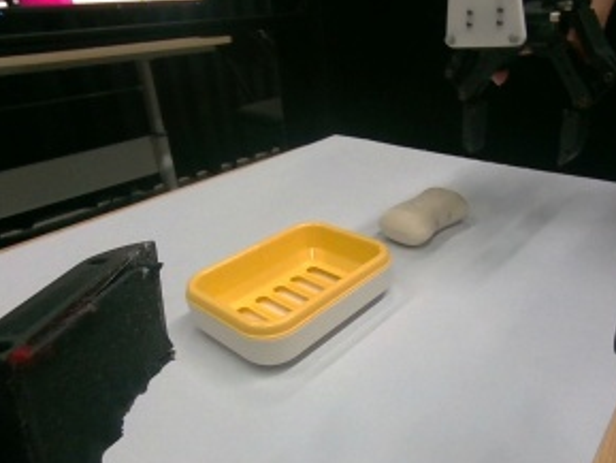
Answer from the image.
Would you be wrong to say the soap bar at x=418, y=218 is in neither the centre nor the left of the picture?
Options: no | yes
no
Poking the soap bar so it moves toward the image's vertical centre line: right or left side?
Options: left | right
right
